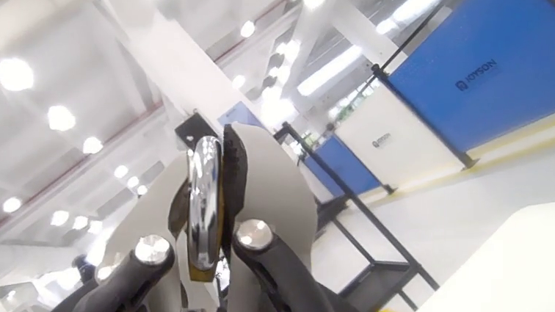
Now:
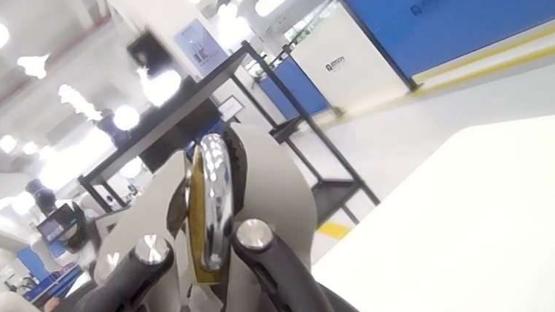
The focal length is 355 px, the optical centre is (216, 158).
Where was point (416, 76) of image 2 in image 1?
[471, 151]
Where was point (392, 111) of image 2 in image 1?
[446, 187]
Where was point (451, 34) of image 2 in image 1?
[503, 107]
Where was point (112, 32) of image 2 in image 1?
[163, 116]
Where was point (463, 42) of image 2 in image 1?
[516, 114]
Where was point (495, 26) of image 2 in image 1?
[548, 97]
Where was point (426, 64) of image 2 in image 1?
[479, 139]
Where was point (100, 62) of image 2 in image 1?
[150, 142]
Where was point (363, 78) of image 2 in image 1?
[413, 153]
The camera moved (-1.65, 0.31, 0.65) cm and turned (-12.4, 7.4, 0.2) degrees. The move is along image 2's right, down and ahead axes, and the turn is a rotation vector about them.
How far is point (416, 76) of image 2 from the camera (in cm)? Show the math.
Match in image 1: (471, 151)
Lens distortion: too large to triangulate
Depth ≈ 315.7 cm
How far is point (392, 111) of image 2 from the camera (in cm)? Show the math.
Match in image 1: (446, 187)
Lens distortion: too large to triangulate
Depth ≈ 326.3 cm
